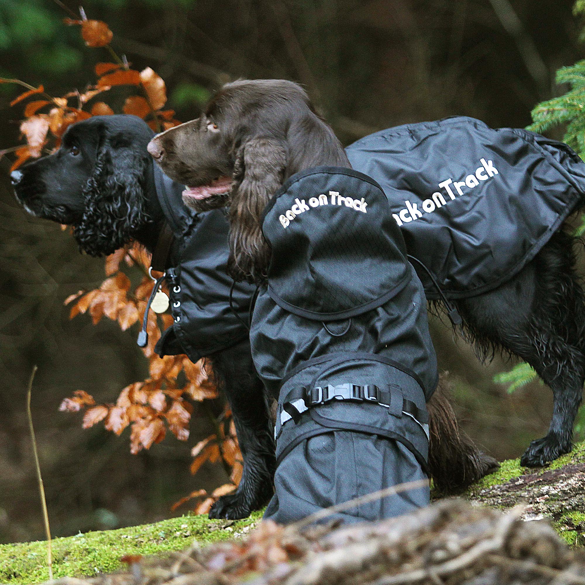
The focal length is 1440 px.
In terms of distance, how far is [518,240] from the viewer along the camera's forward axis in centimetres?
557

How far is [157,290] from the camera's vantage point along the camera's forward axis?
20.4 ft

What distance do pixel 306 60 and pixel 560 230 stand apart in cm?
831

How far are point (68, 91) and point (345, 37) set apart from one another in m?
3.63

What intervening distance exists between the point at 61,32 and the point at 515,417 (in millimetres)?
5927

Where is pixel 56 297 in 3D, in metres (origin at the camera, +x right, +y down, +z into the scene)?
(-2.26, 0.05, 13.76)

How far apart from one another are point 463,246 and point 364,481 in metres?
2.21

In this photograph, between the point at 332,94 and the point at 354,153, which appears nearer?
the point at 354,153

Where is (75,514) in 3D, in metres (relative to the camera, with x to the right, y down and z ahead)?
(-2.08, 2.13, 13.84)

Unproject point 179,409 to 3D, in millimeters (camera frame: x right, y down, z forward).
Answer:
(-547, 566, 6984)

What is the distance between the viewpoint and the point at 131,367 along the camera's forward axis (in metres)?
14.7

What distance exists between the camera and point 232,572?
5.74ft

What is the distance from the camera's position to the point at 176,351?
6.20 metres

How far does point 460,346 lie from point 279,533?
12.2m

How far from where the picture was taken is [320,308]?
13.0 feet

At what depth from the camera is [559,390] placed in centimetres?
592

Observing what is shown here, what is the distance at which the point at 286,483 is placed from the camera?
145 inches

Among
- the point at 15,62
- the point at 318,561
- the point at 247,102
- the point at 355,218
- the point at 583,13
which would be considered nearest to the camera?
the point at 318,561

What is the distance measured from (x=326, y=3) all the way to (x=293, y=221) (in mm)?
10147

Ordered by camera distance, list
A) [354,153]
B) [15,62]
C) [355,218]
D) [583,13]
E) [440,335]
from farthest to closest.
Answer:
[440,335]
[15,62]
[583,13]
[354,153]
[355,218]

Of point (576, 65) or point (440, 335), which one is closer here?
point (576, 65)

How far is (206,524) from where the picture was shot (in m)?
6.07
